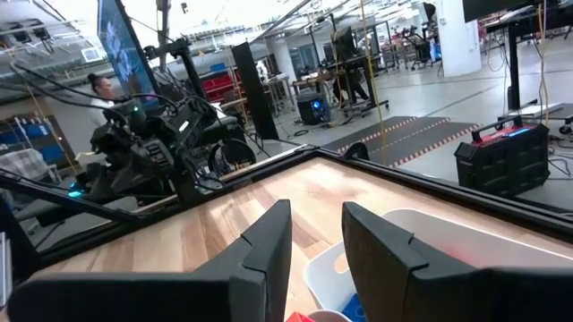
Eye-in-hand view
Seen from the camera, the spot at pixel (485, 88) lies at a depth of 13.3 ft.
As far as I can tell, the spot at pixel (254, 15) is 15.3 ft from the camera.
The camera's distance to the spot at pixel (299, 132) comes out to 15.5 ft.
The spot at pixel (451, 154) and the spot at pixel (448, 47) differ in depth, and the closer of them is the spot at pixel (451, 154).
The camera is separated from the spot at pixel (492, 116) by 10.1 ft.
